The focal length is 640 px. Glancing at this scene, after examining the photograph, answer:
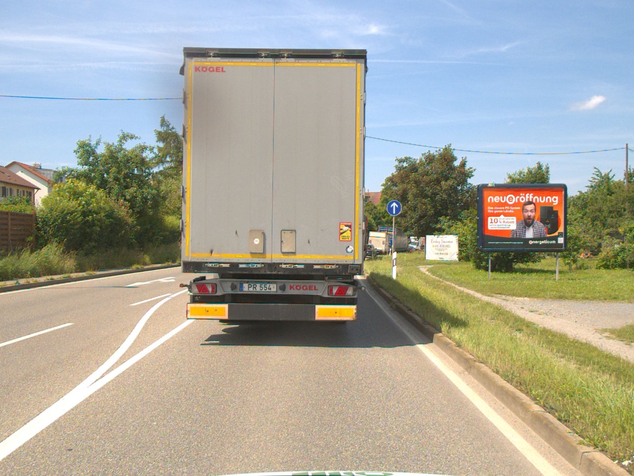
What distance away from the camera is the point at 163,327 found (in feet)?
35.2

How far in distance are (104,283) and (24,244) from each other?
177 inches

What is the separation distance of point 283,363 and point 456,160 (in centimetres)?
4772

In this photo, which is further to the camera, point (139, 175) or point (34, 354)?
point (139, 175)

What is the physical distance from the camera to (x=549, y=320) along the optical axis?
1542 cm

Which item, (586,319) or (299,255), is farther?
(586,319)

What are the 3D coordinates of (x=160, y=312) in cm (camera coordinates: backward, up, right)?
(-1284, -143, -316)

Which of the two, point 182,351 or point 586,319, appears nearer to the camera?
point 182,351

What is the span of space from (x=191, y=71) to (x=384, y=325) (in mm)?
5422

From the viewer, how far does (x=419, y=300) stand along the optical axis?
14208 millimetres

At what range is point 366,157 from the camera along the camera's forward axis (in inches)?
350

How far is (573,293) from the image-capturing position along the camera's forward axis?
23019 mm

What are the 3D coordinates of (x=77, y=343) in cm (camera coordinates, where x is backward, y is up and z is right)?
(-907, -143, -341)

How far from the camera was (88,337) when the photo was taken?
31.6 ft

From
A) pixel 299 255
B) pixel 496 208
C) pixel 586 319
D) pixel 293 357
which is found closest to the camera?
pixel 293 357

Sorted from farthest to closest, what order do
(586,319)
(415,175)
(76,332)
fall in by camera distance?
(415,175) > (586,319) > (76,332)

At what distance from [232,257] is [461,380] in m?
3.49

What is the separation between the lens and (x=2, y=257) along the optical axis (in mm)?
20130

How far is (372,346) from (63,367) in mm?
4125

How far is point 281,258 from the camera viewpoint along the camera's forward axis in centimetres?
879

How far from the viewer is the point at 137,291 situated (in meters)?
17.4

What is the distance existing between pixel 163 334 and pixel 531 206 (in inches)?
861

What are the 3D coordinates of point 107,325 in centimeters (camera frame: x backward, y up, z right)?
(-1088, -142, -358)
